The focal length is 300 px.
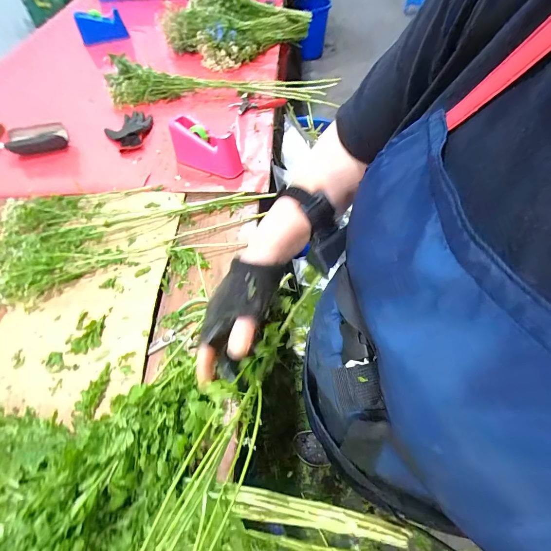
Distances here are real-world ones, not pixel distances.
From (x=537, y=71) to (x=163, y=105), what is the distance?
46.59 inches

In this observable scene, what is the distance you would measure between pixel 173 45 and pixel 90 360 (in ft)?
4.835

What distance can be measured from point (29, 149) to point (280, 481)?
4.335 ft

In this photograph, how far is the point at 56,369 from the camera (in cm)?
53.3

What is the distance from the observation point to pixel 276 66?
4.186 ft

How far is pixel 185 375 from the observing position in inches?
17.48

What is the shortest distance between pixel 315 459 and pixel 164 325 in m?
0.835

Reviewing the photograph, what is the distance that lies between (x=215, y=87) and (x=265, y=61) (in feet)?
1.244

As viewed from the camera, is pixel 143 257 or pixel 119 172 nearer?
pixel 143 257

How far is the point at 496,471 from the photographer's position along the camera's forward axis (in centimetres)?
13.7

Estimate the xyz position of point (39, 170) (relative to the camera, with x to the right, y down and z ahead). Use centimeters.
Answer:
(-72.6, -32.3, 91.8)

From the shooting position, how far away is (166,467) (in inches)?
14.83

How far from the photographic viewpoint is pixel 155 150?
0.883 meters

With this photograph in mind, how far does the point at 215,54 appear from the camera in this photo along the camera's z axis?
1.208 meters

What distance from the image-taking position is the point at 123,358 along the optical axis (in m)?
0.528

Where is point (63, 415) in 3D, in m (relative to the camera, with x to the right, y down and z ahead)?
(-0.350, 0.230, 0.491)

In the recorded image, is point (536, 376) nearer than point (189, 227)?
Yes

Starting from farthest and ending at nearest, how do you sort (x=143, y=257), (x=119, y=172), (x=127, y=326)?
(x=119, y=172)
(x=143, y=257)
(x=127, y=326)

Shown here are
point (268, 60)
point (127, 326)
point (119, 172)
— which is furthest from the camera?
point (268, 60)

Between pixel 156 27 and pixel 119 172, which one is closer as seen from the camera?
pixel 119 172

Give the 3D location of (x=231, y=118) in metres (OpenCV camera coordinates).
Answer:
(-0.159, -0.568, 1.078)

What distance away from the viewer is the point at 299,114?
4.770 feet

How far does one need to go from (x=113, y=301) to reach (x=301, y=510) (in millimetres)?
491
